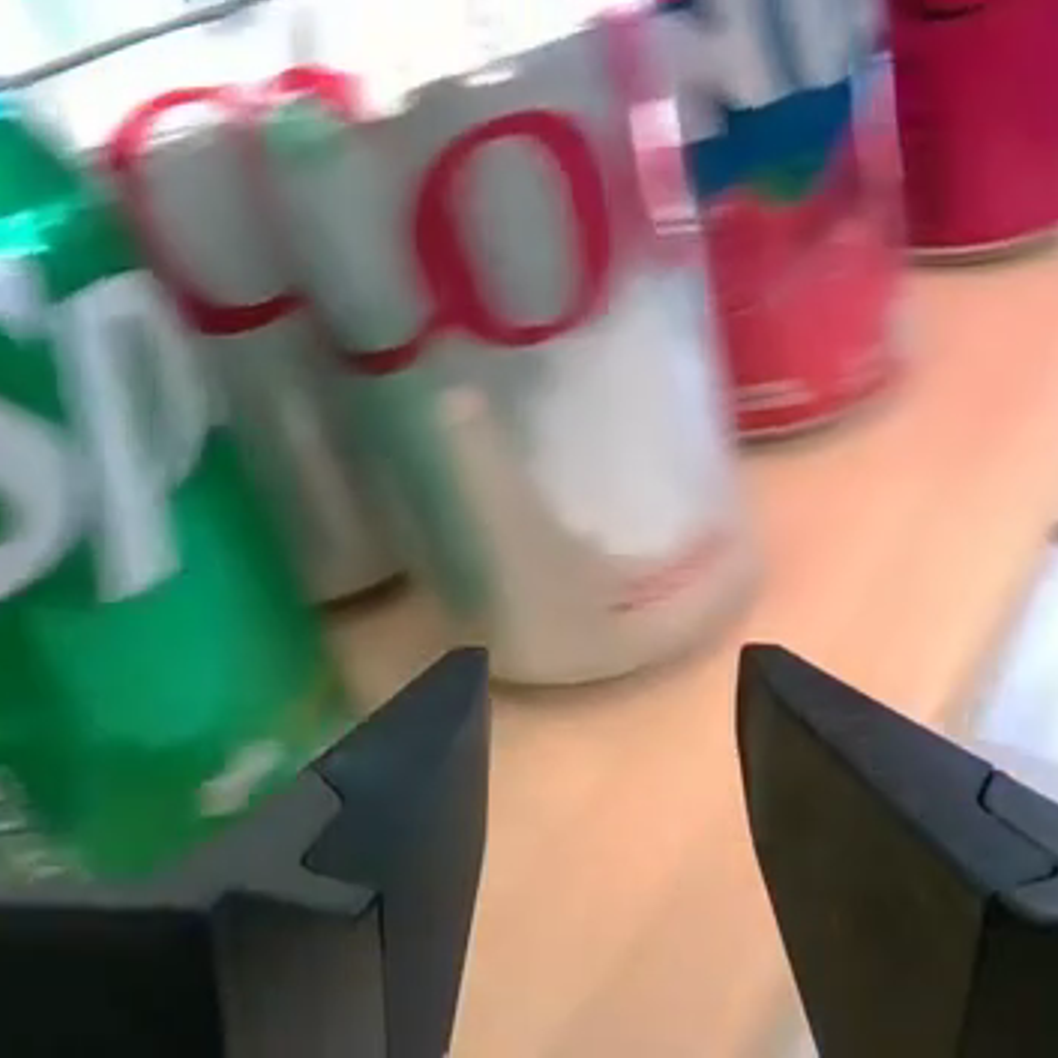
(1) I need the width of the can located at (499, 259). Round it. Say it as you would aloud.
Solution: six centimetres
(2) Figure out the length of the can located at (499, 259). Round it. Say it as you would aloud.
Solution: ten centimetres
